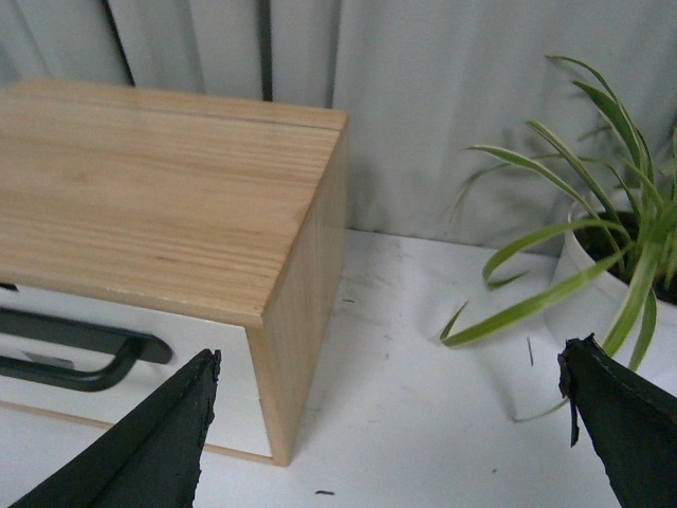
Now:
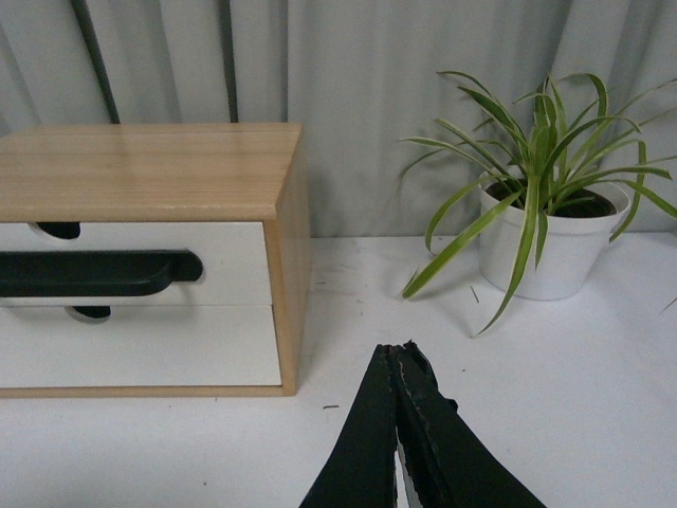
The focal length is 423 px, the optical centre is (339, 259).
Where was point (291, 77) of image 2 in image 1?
[343, 45]
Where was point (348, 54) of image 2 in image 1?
[425, 20]
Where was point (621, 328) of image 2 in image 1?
out of view
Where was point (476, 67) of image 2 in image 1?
[606, 55]
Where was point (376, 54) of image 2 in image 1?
[463, 23]
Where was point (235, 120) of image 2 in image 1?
[268, 89]
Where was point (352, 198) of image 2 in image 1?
[403, 197]
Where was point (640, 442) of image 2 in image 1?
out of view
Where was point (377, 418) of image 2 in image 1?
on the gripper
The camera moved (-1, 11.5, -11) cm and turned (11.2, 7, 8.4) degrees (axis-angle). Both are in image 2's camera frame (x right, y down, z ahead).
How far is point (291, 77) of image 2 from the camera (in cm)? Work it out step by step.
Match in image 1: (343, 45)
Lens distortion: small
Corrected for the turn = (343, 45) rotated by (-11.2, -7, -8.4) degrees = (269, 144)
Parallax in y = 144 − 77 = 67 px
Pixels from centre = 144 − 259 = -115 px
Depth = (focal length × move down − pixels from centre × move ahead) ÷ parallax = (423 × 11.5 − (-115) × (-11)) ÷ 67 = (4864.5 − 1265) ÷ 67 = 3599.5 ÷ 67 = 53.7 cm
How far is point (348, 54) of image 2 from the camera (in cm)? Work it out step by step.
Match in image 1: (425, 20)
Lens distortion: small
Corrected for the turn = (425, 20) rotated by (-11.2, -7, -8.4) degrees = (341, 116)
Parallax in y = 116 − 54 = 62 px
Pixels from centre = 116 − 259 = -143 px
Depth = (focal length × move down − pixels from centre × move ahead) ÷ parallax = (423 × 11.5 − (-143) × (-11)) ÷ 62 = (4864.5 − 1573) ÷ 62 = 3291.5 ÷ 62 = 53.1 cm
